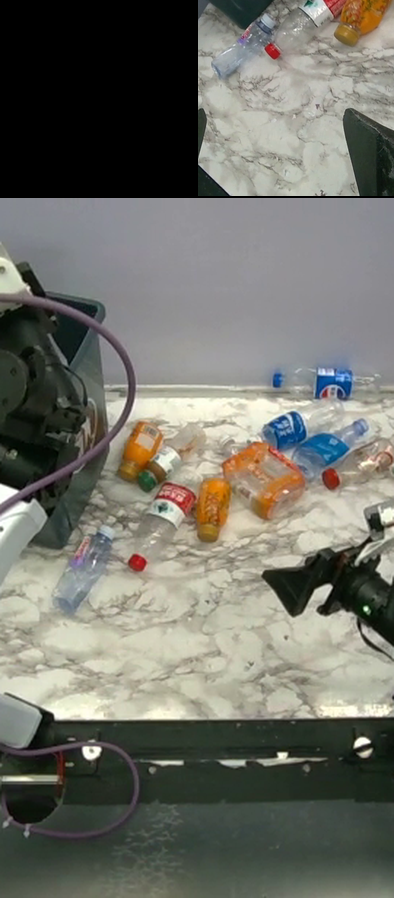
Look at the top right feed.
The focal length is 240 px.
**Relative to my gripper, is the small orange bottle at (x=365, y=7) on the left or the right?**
right

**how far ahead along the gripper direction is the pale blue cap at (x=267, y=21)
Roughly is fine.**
34 centimeters

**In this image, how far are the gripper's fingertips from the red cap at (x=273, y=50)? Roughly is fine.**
32 centimeters

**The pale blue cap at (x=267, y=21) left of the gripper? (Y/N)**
Y

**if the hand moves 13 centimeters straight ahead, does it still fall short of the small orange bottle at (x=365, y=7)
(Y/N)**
Y

